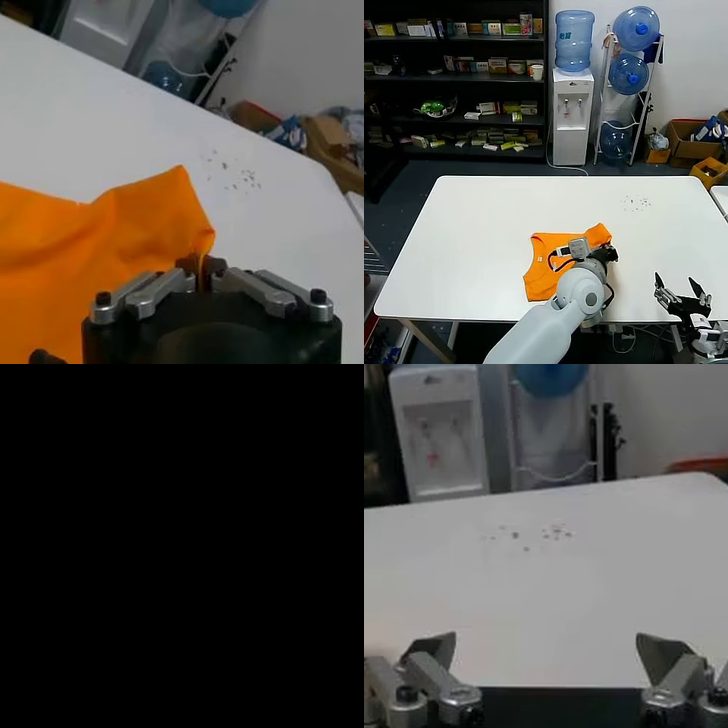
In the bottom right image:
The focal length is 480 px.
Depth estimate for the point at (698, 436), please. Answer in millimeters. About 2131 millimeters
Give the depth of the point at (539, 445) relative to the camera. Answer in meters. About 2.056 meters
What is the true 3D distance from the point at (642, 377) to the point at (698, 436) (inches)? About 14.9 inches
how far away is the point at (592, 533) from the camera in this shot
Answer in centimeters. About 61.4 centimeters
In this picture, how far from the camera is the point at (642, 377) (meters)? About 1.985 meters
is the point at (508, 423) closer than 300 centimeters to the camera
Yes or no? Yes
